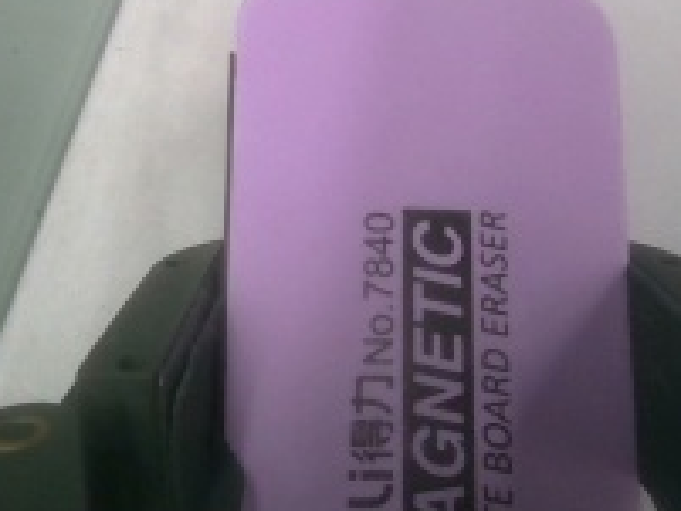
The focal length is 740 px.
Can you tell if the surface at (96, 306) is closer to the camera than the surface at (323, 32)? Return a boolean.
false
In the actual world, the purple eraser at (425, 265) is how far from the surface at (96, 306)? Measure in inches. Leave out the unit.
2.6
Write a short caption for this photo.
A purple magnetic whiteboard eraser between the dark jaws of a gripper.
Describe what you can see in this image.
A close-up shows a light purple eraser with dark sideways printing, with dark gripper parts on both sides, over a pale surface with a grey-green area at the upper left.
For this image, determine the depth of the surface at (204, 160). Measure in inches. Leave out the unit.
5.1
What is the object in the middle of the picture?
It is a whiteboard eraser with dark printed lettering on it.
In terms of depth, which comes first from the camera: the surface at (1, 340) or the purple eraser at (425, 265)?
purple eraser at (425, 265)
